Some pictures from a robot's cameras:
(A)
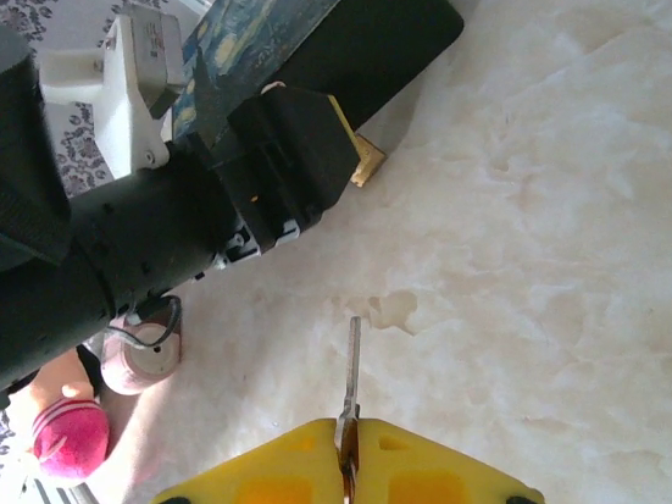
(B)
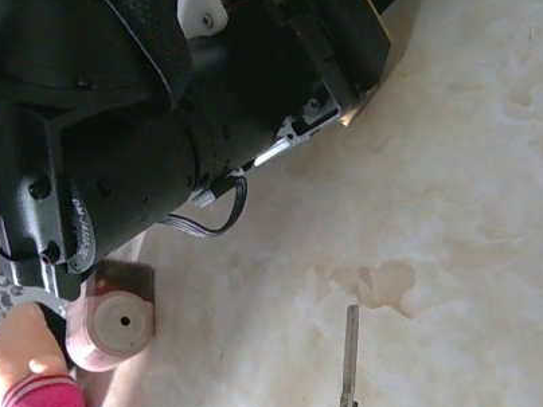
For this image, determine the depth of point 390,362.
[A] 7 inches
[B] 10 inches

B

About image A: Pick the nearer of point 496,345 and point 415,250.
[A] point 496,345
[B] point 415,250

A

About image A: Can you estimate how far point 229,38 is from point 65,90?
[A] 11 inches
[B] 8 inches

B

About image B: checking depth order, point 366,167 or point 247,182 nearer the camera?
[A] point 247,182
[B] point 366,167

B

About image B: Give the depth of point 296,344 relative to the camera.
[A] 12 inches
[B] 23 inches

A

